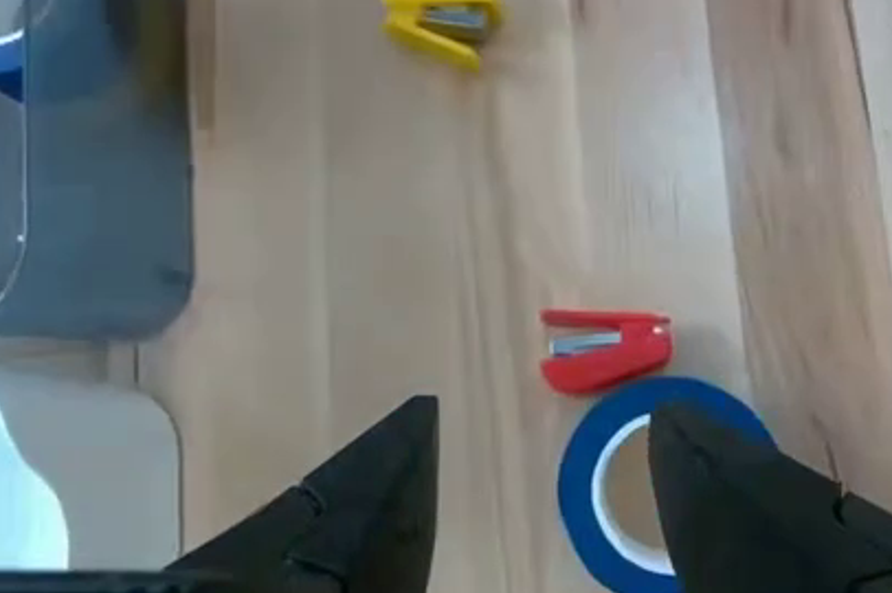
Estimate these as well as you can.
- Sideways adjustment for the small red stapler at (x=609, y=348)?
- Right by 2.7cm
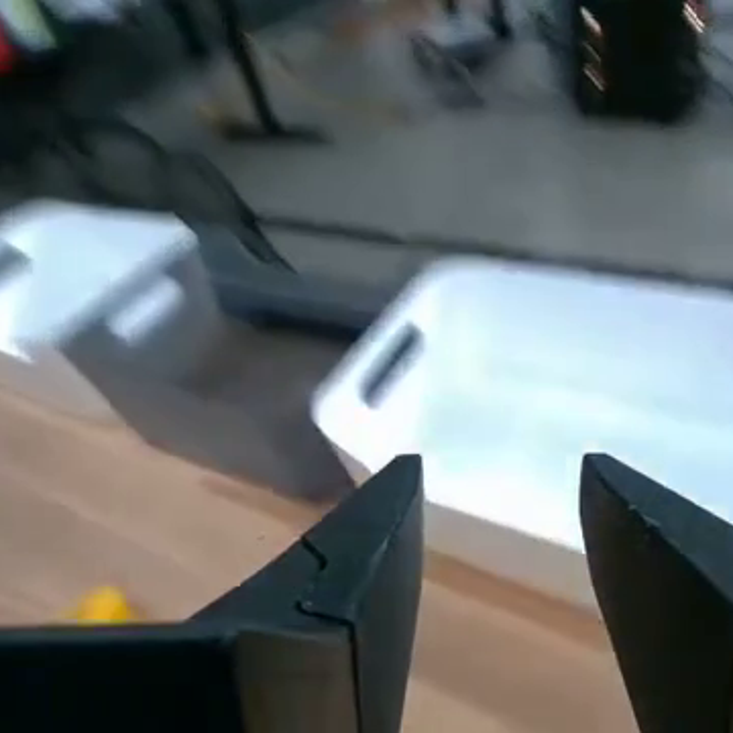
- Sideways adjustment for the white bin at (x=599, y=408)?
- Right by 7.2cm
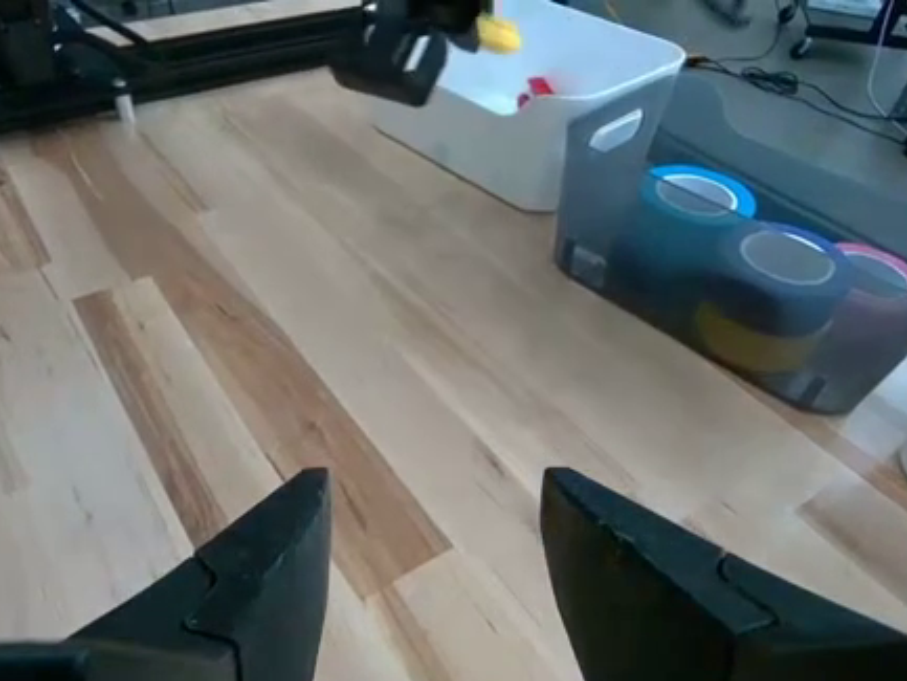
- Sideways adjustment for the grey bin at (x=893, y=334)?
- Right by 20.5cm
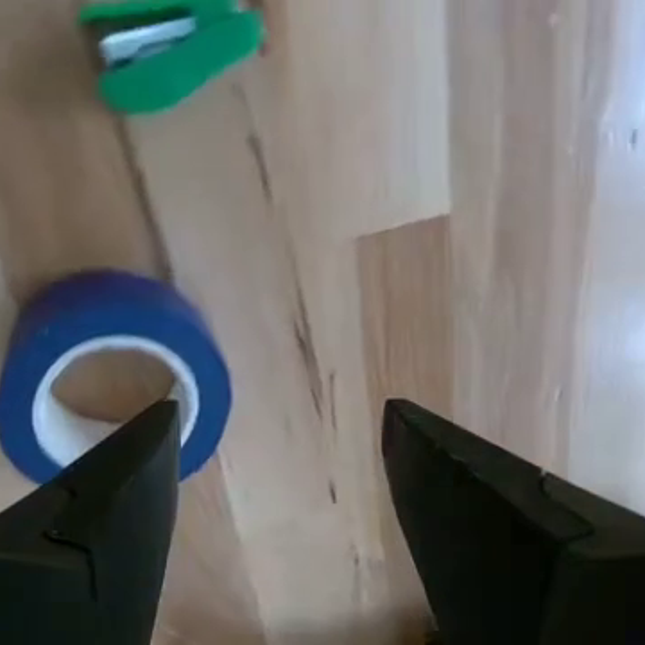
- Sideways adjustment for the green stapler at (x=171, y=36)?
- Left by 2.5cm
